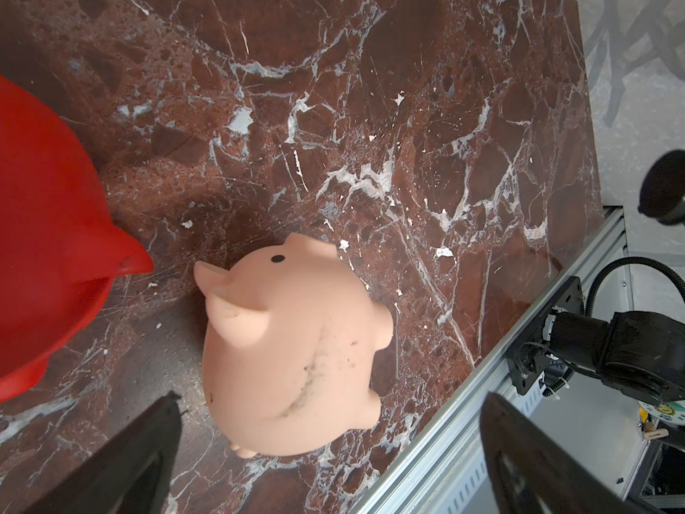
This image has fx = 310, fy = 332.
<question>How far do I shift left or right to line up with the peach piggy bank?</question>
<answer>0.6 inches left</answer>
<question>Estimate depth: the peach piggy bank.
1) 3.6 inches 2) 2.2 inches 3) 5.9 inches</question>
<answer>3)</answer>
